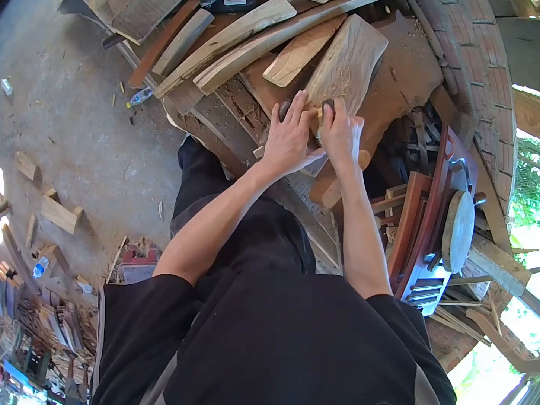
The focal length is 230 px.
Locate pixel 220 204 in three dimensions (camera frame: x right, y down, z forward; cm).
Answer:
(-8.3, 0.3, 38.1)

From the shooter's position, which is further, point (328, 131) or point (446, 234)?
point (446, 234)

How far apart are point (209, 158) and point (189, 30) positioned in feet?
1.327

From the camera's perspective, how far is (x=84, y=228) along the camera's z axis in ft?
4.056

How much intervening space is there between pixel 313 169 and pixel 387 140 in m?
0.564

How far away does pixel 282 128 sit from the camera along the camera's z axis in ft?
1.464

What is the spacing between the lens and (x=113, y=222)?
4.285ft

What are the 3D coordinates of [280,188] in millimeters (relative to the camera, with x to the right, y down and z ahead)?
(34, -47, 749)

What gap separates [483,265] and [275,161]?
4.876 ft

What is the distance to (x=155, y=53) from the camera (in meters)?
0.380

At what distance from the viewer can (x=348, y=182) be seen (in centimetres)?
41.6

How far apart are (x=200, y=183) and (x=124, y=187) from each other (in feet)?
3.360

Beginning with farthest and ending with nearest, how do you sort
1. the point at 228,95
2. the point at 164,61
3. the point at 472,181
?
the point at 472,181, the point at 228,95, the point at 164,61

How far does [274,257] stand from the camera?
0.431 metres

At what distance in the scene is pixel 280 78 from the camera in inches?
17.66

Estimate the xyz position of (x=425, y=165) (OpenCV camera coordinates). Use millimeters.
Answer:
(660, -171, 808)

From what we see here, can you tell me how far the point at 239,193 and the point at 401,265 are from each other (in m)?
0.548

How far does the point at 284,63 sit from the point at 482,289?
8.494 feet

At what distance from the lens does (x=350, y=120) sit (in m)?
0.397

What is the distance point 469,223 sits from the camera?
24.30 inches

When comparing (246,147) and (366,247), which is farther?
(246,147)

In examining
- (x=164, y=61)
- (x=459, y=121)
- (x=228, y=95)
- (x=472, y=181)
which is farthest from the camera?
(x=459, y=121)
